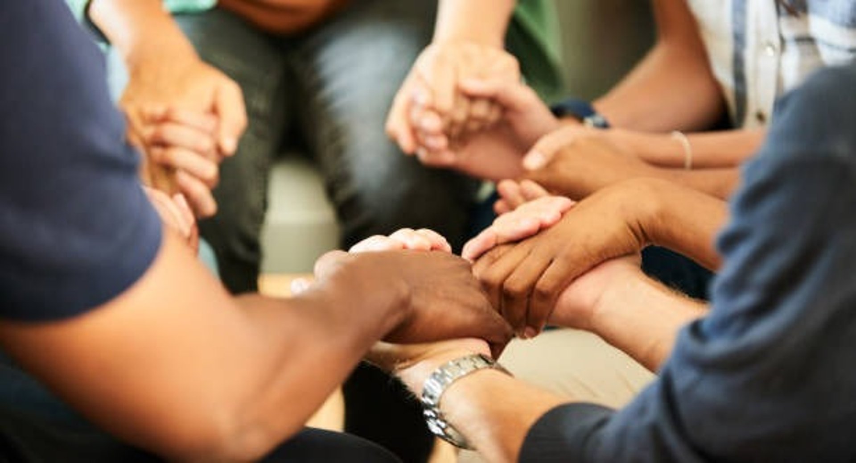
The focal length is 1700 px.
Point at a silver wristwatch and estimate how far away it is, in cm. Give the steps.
Position in the image: (441, 387)
Endpoints: (432, 431), (468, 355)
Size in the image = √((468 − 432)² + (431 − 355)²) = 84 px
True size ≈ 6.2 cm
Depth = focal length × true size / size in the image = 1700 × 6.2 / 84 = 125.5 cm
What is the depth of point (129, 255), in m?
1.05
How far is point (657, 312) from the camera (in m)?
1.31
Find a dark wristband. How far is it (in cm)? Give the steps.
Position in the image: (580, 112)
Endpoints: (554, 105), (609, 122)
Size in the image = √((609 − 554)² + (122 − 105)²) = 58 px
True size ≈ 5.7 cm
Depth = focal length × true size / size in the image = 1700 × 5.7 / 58 = 167.1 cm
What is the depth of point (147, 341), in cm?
105.3
